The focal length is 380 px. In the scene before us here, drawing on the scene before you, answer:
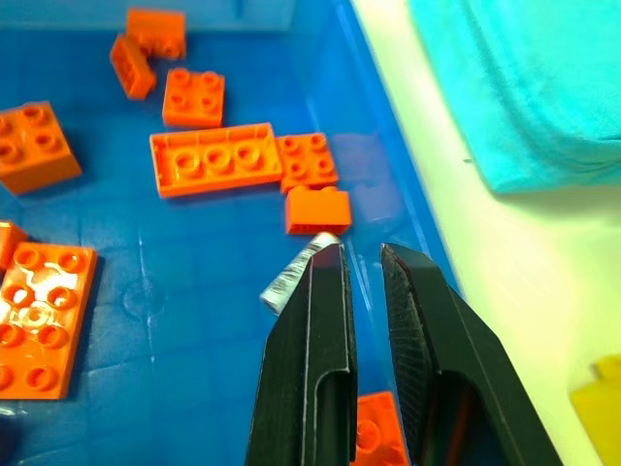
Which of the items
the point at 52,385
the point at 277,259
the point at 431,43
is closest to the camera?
the point at 52,385

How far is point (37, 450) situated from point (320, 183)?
0.547 ft

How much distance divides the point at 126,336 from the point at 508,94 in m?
0.217

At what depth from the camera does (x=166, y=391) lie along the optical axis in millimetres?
159

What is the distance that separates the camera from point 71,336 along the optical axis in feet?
0.502

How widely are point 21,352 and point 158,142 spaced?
0.358 ft

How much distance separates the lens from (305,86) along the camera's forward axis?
239mm

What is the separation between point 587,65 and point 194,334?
248 mm

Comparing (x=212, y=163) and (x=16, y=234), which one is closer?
(x=16, y=234)

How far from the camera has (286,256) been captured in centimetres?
19.5

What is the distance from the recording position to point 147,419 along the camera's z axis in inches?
6.04

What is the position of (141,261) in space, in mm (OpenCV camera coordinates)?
(-76, 13, 178)

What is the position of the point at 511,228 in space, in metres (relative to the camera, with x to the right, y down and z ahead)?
(0.128, -0.003, 0.237)

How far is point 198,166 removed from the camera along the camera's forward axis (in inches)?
7.60

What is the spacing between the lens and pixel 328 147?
0.724ft

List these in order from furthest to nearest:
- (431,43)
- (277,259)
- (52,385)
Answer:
(431,43) → (277,259) → (52,385)

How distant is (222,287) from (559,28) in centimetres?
23.5

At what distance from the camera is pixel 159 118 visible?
0.209 metres

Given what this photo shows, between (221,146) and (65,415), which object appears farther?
(221,146)

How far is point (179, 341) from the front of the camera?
0.168m

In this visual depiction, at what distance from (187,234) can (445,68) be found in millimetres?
184

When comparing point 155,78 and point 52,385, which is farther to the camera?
point 155,78

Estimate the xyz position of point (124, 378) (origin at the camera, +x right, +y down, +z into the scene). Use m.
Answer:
(-0.075, 0.060, 0.157)
